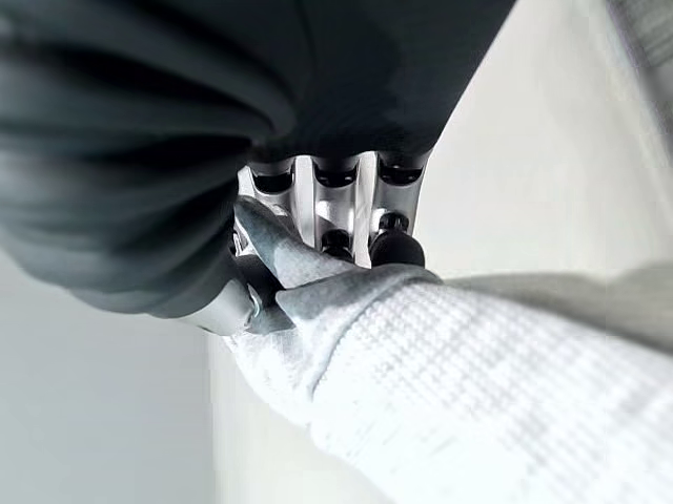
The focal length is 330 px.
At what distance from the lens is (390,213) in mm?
141

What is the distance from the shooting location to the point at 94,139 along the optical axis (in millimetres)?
46

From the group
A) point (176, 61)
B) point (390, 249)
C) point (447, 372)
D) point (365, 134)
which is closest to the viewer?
point (176, 61)

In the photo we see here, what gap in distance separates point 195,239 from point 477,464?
69mm

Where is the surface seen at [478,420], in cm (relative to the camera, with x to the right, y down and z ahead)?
(3.0, 2.9, 6.3)

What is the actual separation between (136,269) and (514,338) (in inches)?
2.84

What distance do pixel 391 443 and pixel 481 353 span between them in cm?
3.1

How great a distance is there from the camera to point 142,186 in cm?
5.0

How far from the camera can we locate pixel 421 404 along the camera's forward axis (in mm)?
72

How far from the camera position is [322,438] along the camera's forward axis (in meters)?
0.095

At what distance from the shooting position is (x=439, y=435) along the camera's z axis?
69mm

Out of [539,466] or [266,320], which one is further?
[266,320]

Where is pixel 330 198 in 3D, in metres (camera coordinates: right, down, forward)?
(0.004, -0.030, 0.144)

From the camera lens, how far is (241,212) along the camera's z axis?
123mm

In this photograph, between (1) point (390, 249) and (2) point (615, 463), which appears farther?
(1) point (390, 249)

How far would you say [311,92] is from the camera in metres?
0.071

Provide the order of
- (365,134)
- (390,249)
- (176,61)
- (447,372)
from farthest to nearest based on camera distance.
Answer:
1. (390,249)
2. (365,134)
3. (447,372)
4. (176,61)

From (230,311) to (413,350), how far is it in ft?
0.178

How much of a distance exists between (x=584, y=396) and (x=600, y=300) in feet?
0.073

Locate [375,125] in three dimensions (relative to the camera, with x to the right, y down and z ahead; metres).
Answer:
(0.015, -0.038, 0.089)

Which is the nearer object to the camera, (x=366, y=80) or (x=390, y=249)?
(x=366, y=80)

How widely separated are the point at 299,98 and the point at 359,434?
0.081 meters

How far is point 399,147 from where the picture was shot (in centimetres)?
10.3
